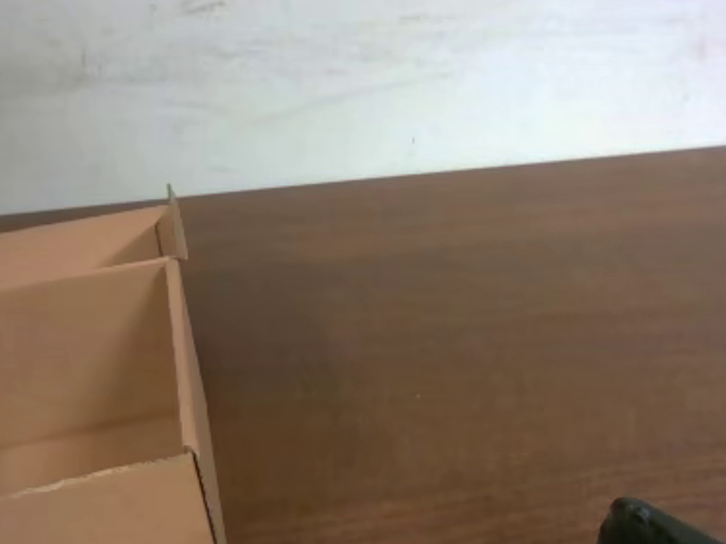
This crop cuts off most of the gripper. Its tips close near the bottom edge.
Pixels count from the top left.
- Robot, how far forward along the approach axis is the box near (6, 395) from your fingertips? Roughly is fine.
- Looking down the gripper's axis, the fingertips are behind the box near (6, 395) by 21 centimetres.
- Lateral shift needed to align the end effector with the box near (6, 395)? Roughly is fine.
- To line the gripper up with the box near (6, 395), it needs to move 16 centimetres to the left.
